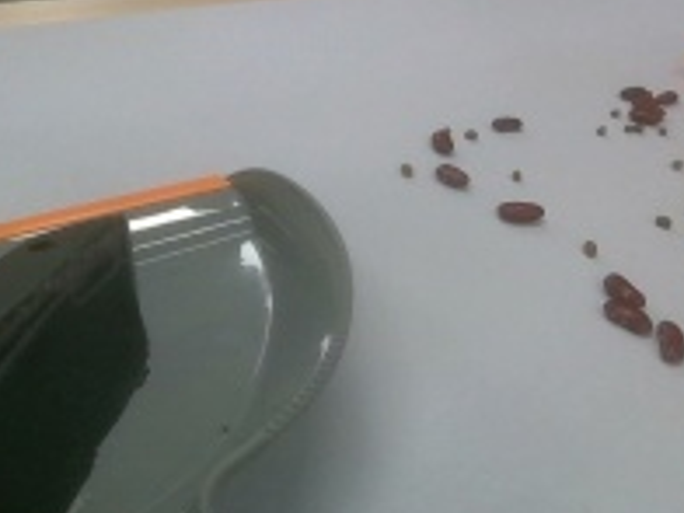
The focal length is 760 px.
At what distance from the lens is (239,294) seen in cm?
23.8

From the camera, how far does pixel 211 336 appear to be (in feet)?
0.73

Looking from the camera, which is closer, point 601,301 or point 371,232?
point 601,301

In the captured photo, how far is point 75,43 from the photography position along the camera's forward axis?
38.8 cm

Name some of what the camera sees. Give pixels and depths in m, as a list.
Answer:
- dustpan (214, 301): 0.236 m

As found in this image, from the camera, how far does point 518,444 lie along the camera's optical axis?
19.7 centimetres

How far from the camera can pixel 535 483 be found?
0.616ft

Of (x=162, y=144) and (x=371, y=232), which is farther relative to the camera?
(x=162, y=144)

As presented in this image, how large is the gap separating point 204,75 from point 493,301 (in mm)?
199

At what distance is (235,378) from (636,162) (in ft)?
0.69

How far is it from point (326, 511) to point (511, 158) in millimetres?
190

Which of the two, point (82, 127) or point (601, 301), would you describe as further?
point (82, 127)

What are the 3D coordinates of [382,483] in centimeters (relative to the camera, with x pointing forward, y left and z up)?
(18.6, -1.0, -5.4)

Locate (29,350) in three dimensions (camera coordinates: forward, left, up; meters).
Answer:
(0.072, 0.028, -0.008)

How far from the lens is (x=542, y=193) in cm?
29.8

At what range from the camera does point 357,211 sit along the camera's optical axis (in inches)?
11.09

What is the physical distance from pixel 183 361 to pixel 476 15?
34.0 centimetres

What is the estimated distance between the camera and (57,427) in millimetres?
77
